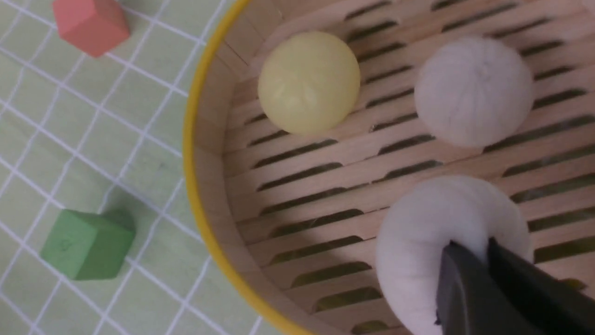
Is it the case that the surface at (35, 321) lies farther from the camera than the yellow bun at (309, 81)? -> yes
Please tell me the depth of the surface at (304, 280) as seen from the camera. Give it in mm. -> 222 mm
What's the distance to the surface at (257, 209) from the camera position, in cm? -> 24.0 cm
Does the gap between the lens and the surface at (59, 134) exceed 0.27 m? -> yes
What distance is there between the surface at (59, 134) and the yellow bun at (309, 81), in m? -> 0.263 m
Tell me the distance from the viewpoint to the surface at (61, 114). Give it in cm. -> 36.8 cm
